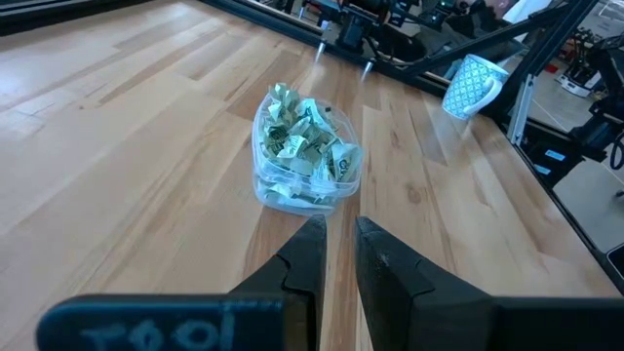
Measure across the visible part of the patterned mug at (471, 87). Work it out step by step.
Physical size ≈ 8.4 cm
Opposite edges: (454, 79), (492, 99)
Apparent size = √((492 − 454)² + (99 − 79)²) = 43 px
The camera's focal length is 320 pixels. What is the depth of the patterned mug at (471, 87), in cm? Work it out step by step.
Depth = focal length × physical size / apparent size = 320 × 8.4 / 43 = 62.5 cm
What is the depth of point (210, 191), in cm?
26.3
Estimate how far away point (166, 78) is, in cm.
37.5
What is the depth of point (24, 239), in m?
0.185
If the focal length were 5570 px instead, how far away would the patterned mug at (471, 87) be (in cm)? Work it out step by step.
Depth = focal length × physical size / apparent size = 5570 × 8.4 / 43 = 1088.1 cm
